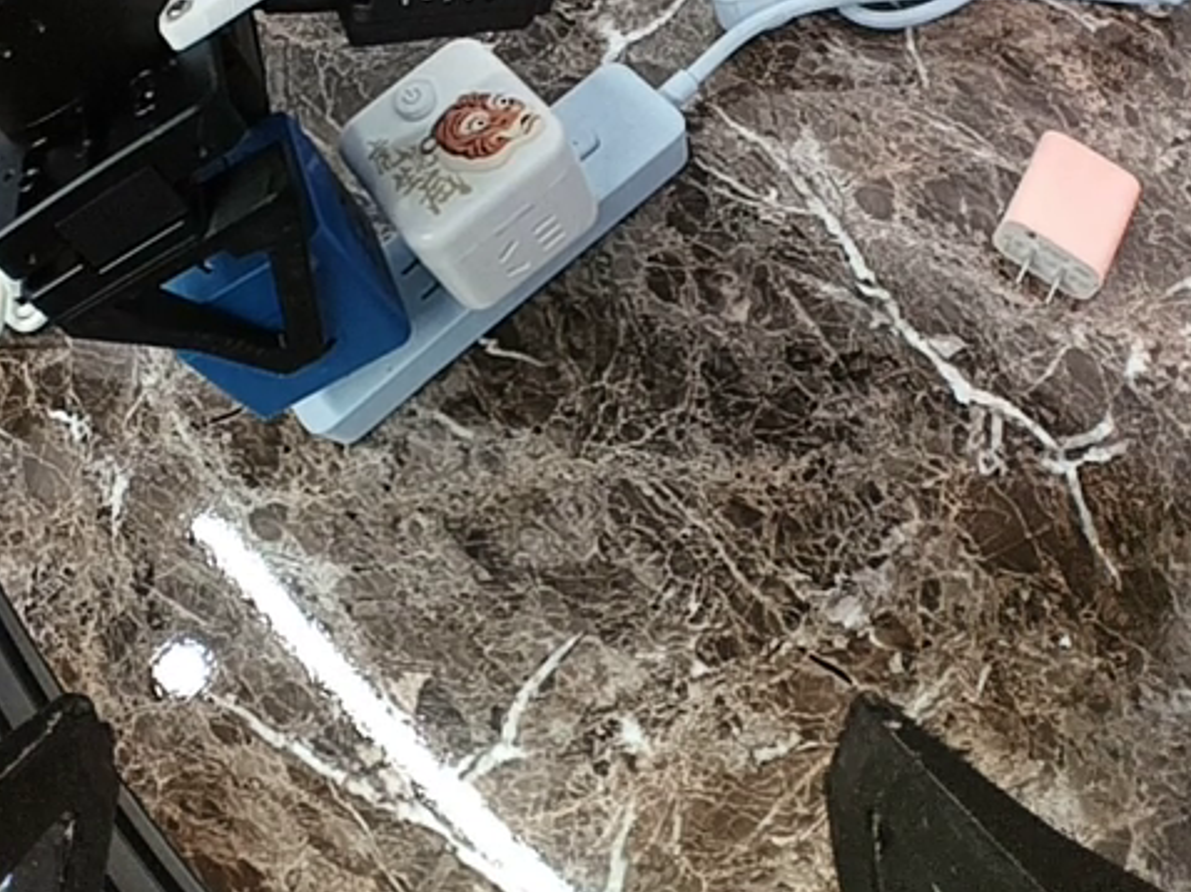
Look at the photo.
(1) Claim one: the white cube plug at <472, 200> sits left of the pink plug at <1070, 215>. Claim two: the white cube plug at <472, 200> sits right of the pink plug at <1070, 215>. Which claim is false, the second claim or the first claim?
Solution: the second claim
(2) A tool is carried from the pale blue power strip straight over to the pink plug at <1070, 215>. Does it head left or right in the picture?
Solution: right
